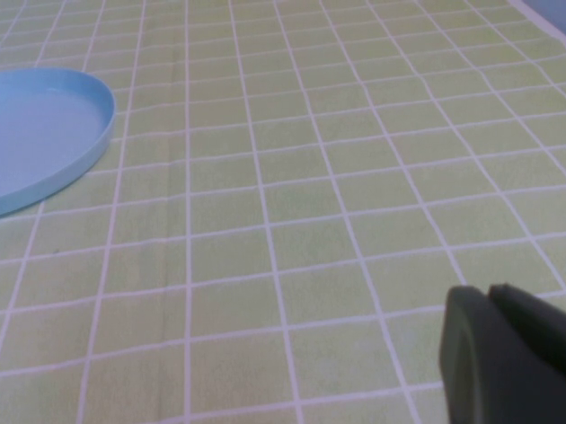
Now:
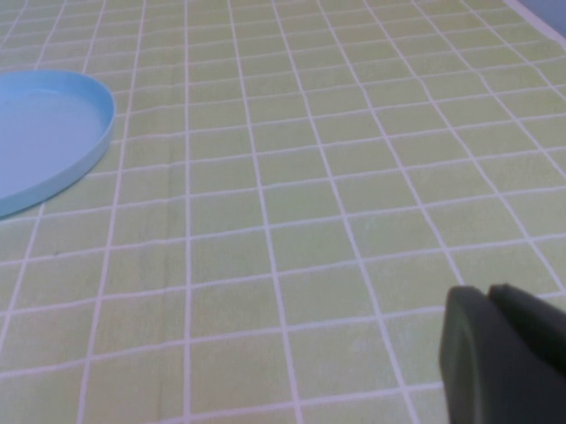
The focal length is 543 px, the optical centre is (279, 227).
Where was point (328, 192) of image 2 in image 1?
[329, 191]
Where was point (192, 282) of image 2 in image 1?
[193, 281]
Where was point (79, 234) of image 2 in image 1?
[79, 232]
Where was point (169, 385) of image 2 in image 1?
[169, 385]
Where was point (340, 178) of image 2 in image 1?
[341, 176]
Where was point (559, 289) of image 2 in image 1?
[561, 288]
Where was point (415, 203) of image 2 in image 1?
[416, 202]
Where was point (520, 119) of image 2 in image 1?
[522, 118]
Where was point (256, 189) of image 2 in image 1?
[257, 187]
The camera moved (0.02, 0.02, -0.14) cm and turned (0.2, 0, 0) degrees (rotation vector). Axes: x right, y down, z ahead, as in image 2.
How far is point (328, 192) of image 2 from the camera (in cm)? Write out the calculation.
Match in image 1: (329, 191)
Lens distortion: small
Corrected for the turn = (329, 191) rotated by (-0.2, 0, 0) degrees = (329, 193)
Parallax in x = 329 - 328 = 1 px, too small to triangulate
Depth by eye ≈ 36.2 cm
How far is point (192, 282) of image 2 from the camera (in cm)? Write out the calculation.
Match in image 1: (193, 281)
Lens distortion: small
Corrected for the turn = (193, 281) rotated by (-0.2, 0, 0) degrees = (193, 283)
Parallax in x = 193 - 192 = 1 px, too small to triangulate
Depth by eye ≈ 30.9 cm
